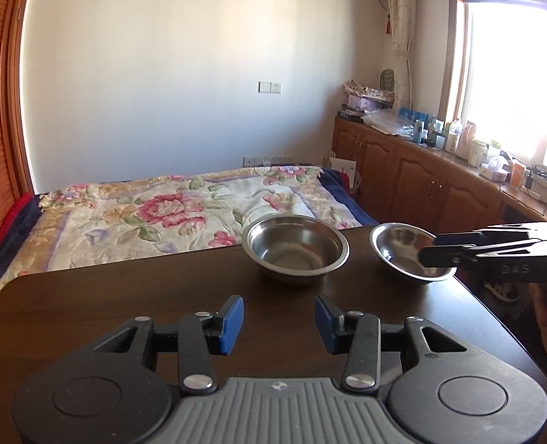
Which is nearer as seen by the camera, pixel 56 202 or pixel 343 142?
pixel 56 202

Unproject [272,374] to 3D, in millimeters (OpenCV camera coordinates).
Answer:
(-2, 138, 220)

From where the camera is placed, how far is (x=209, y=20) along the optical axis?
1.51 m

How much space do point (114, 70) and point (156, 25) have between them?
423 millimetres

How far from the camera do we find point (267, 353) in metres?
0.24

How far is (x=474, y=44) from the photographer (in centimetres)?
121.6

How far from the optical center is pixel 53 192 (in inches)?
39.96

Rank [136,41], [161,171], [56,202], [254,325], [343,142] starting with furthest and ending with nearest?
1. [343,142]
2. [161,171]
3. [136,41]
4. [56,202]
5. [254,325]

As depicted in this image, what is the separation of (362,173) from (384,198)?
311 millimetres

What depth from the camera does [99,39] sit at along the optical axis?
129.6 centimetres

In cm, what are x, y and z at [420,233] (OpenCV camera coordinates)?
(22.9, 1.6, 38.4)

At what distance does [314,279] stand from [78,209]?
1073 mm

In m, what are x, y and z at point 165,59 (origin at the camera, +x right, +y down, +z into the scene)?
(-0.759, -1.147, 1.561)

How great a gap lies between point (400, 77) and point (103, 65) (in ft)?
7.12

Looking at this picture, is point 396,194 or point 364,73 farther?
point 364,73

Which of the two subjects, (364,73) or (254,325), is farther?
(364,73)

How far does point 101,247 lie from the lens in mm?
776

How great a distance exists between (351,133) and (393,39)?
35.15 inches

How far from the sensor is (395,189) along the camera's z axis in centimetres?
162.4

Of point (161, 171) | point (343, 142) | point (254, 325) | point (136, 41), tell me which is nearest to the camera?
point (254, 325)

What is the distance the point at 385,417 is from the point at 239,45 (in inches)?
83.48

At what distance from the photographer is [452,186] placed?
3.924ft

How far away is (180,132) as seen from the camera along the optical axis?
6.112ft
